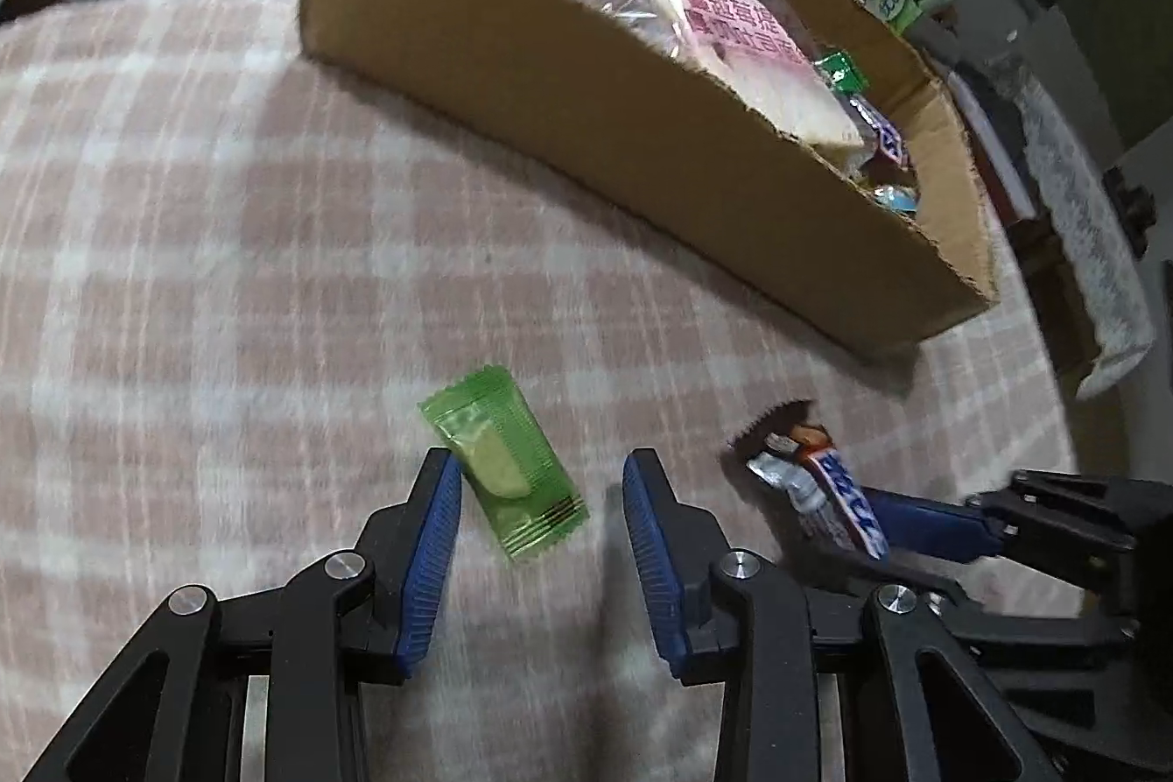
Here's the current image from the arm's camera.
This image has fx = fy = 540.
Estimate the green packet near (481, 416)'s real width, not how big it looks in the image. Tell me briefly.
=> The green packet near (481, 416): about 2.1 cm.
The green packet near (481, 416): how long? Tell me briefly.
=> Somewhere around 4.7 cm.
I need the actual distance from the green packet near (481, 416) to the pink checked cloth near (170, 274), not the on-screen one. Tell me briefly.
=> That's roughly 9.0 cm.
